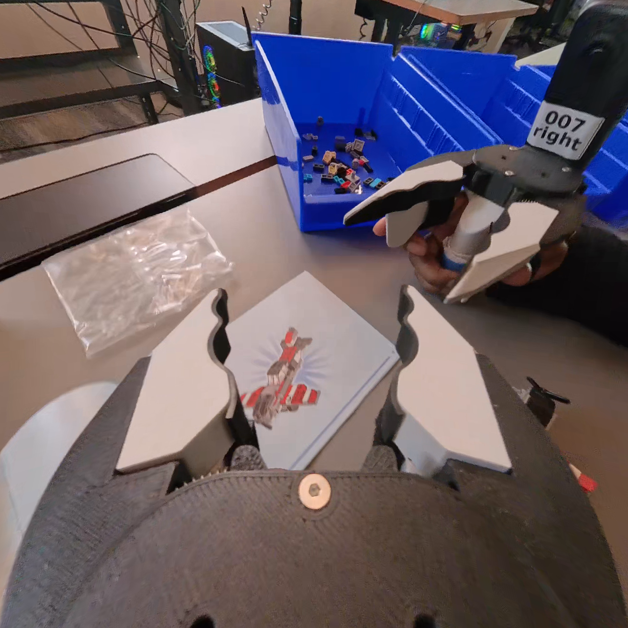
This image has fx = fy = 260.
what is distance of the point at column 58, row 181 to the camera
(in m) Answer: Roughly 0.305 m.
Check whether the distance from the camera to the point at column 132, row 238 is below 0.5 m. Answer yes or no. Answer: Yes.
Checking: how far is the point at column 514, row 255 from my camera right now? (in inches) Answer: Roughly 5.7 in.
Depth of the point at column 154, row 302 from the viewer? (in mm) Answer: Roughly 236 mm.
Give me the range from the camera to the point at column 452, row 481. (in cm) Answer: Roughly 5.6 cm.
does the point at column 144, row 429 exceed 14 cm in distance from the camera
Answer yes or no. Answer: No.
